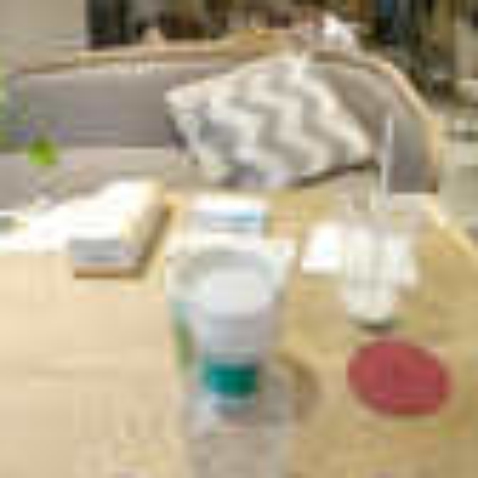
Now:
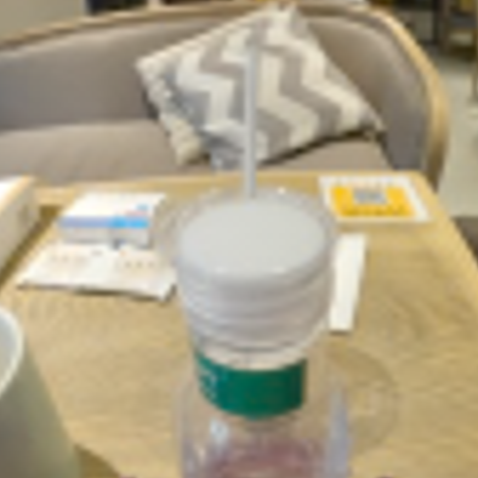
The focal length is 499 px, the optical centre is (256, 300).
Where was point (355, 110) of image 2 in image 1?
[362, 147]
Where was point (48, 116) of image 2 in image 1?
[79, 139]
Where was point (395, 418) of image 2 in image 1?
[452, 329]
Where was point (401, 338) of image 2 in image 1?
[445, 290]
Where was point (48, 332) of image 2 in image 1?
hidden
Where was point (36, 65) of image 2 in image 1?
[71, 90]
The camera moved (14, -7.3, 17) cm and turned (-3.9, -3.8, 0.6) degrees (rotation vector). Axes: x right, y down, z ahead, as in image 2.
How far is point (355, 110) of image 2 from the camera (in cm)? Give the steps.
Same point in image 1: (362, 147)
Lens distortion: too large to triangulate
Depth by eye ≈ 108.8 cm
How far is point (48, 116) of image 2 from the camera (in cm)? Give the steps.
Same point in image 1: (79, 139)
Lens distortion: too large to triangulate
Depth by eye ≈ 134.9 cm
